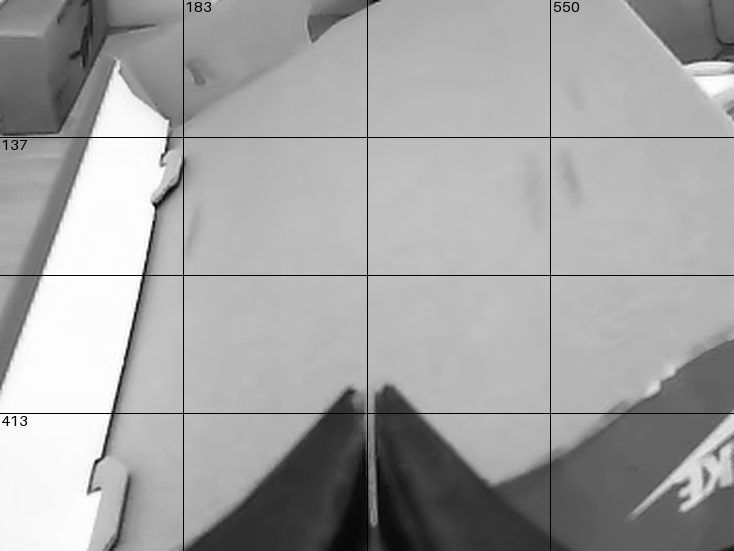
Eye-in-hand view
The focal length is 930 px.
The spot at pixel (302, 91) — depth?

Roughly 39.1 cm

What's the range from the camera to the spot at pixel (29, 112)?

Roughly 46.5 cm

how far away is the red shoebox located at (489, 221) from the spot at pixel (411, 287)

Roughly 2.7 cm

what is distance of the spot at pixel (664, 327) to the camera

Roughly 18.2 cm

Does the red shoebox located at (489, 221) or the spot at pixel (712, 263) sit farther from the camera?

The red shoebox located at (489, 221)

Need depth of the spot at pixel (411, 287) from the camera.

Roughly 24.3 cm

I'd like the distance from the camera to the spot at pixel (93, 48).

Roughly 54.0 cm

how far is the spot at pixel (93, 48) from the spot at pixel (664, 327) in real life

Roughly 44.3 cm

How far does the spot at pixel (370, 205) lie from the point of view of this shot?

Roughly 28.6 cm

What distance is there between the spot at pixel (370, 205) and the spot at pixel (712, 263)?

Roughly 12.1 cm

